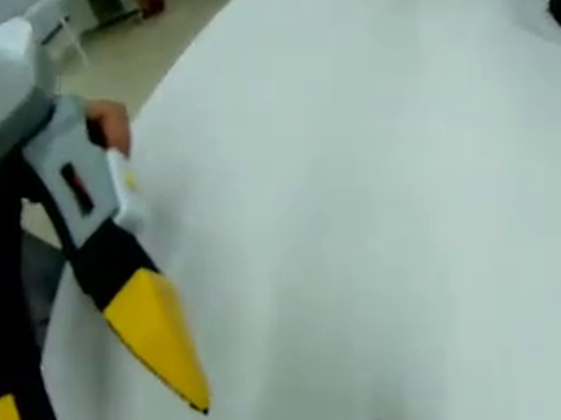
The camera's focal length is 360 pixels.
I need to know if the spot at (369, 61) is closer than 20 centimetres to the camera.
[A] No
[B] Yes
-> [A]
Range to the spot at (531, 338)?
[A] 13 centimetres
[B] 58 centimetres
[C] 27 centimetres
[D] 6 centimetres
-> [A]
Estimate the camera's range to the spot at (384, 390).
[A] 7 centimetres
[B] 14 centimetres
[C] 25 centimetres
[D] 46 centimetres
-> [B]
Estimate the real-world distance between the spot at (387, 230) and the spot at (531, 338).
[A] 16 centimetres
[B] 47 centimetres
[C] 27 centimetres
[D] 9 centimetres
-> [D]
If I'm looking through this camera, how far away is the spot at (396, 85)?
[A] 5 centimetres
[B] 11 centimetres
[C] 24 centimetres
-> [C]
